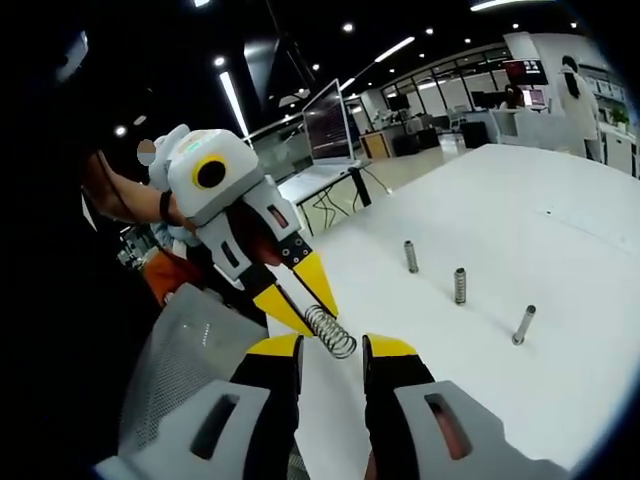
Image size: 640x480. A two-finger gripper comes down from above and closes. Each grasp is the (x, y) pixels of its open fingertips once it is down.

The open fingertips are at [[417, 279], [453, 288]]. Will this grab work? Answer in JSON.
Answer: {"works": false, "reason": "finger_hits_object"}

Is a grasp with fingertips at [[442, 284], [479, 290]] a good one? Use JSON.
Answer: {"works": true}

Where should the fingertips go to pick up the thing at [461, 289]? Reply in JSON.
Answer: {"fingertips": [[451, 275], [471, 304]]}

